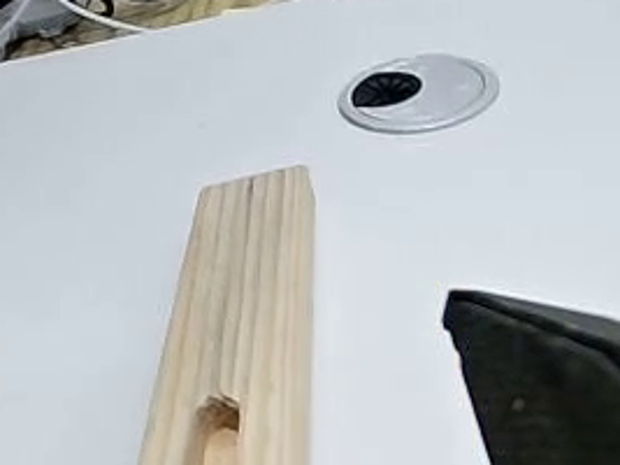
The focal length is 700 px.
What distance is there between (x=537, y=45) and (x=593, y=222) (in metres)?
0.112

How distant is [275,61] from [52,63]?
5.31 inches

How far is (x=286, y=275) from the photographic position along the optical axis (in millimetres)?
190

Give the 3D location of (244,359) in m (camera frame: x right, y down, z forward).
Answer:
(-0.015, 0.031, 0.169)

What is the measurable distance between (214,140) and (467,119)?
9.5cm

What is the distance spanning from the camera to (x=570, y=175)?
0.242 metres

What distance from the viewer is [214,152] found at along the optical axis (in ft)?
0.933

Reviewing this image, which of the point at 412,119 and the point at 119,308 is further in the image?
the point at 412,119

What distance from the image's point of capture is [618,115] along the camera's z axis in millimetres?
265

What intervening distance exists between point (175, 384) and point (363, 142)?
0.455 ft

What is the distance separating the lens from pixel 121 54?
14.77 inches

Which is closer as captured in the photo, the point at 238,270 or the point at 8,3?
the point at 238,270

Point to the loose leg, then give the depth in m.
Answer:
(217, 459), 0.153 m

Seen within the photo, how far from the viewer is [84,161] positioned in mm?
294

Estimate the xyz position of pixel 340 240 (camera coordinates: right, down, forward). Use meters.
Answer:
(0.009, 0.003, 0.231)

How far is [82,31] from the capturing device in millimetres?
447

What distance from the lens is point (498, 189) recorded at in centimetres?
24.1

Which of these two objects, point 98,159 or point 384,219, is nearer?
point 384,219
